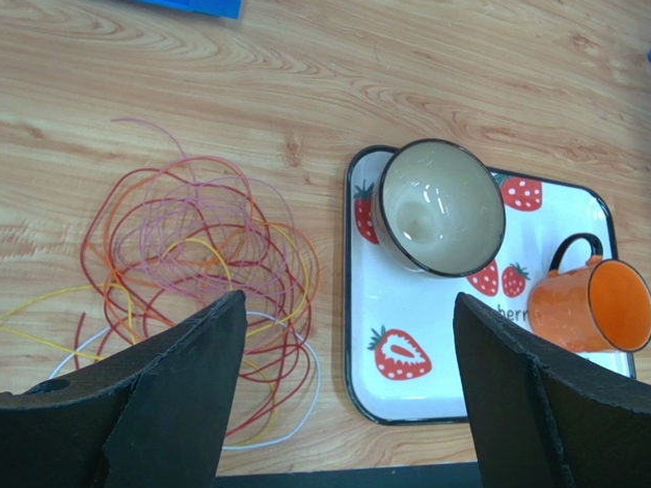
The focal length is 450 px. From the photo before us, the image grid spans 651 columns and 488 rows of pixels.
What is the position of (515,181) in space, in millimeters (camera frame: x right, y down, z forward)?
(221, -73, 507)

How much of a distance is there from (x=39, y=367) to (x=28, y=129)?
0.186 m

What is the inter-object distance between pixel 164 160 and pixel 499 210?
1.010ft

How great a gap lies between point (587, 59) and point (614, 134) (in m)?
0.119

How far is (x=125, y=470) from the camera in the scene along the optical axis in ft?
0.234

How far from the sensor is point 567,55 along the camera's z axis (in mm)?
615

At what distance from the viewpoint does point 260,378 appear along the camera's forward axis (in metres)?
0.375

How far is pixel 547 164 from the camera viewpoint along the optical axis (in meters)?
0.547

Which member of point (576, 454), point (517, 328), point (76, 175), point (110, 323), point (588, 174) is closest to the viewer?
point (576, 454)

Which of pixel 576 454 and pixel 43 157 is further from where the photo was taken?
pixel 43 157

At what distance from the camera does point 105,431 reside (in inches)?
2.58

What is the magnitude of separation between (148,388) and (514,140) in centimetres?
55.2

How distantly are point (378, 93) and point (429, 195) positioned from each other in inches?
5.23

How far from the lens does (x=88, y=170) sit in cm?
37.5

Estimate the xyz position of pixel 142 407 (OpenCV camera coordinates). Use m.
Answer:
(-0.031, 0.028, 0.077)

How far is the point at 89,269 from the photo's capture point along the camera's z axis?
35.6 cm

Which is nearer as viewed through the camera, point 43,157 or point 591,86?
point 43,157

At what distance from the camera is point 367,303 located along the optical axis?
417 mm

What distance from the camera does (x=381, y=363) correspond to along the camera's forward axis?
40.8cm

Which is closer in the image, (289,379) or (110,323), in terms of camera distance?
(110,323)

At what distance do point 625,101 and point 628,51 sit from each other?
10.1 cm

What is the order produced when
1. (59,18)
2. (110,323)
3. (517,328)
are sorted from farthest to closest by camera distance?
(59,18) → (110,323) → (517,328)

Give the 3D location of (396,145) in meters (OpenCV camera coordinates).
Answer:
(0.077, -0.106, 0.480)
